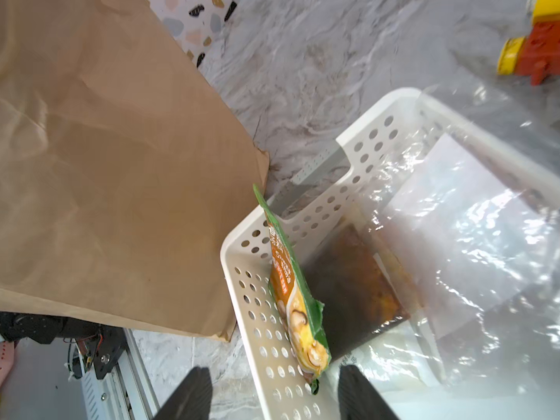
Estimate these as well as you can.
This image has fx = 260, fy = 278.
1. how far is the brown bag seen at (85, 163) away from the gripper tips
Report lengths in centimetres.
About 16.2 cm.
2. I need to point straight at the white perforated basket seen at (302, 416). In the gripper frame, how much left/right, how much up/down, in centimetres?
Right 1.9 cm, down 11.2 cm.
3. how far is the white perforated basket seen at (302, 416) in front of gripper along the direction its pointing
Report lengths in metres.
About 0.052 m.
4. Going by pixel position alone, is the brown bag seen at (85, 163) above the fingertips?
Yes.
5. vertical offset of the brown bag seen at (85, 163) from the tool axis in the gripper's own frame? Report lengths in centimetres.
Up 5.1 cm.
